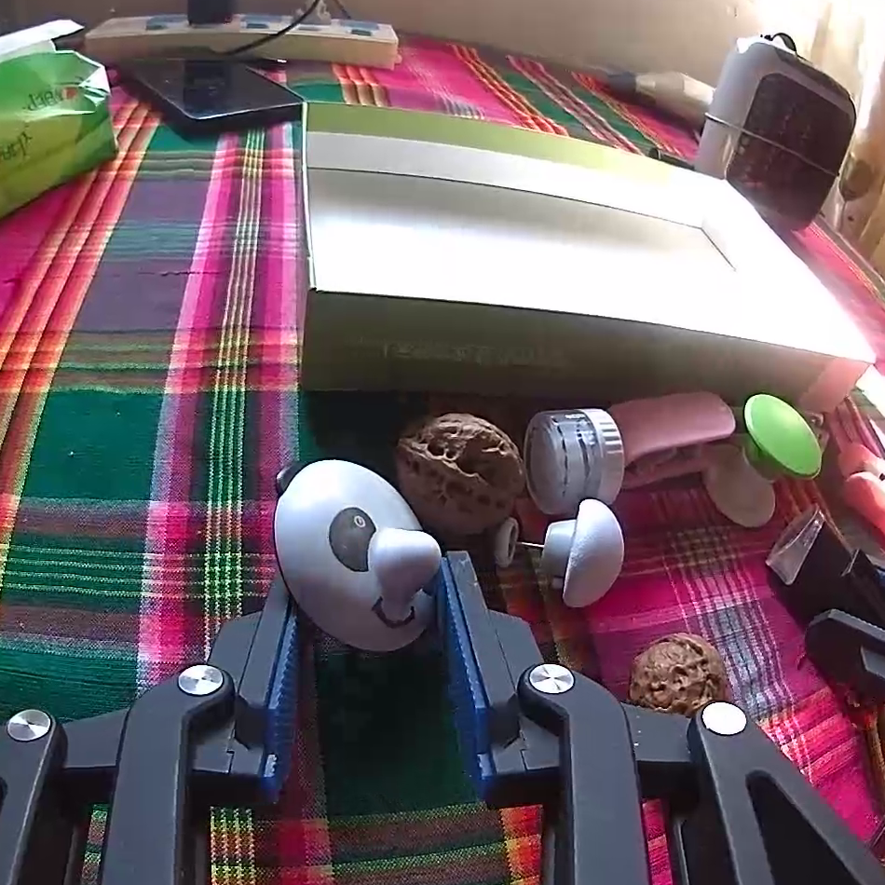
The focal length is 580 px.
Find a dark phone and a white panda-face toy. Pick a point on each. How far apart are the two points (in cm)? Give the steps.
Dark phone: at (198, 95), depth ≈ 28.7 cm
White panda-face toy: at (360, 562), depth ≈ 10.4 cm
Gap in the image plane ≈ 24.0 cm
Depth gap = 28.7 - 10.4 = 18.3 cm
Straight-line distance = √(gap in the image plane² + depth gap²) = √(24.0² + 18.3²) = 30.2 cm
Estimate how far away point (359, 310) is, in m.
0.145
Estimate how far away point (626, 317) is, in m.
0.153
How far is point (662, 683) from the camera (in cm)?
10.4
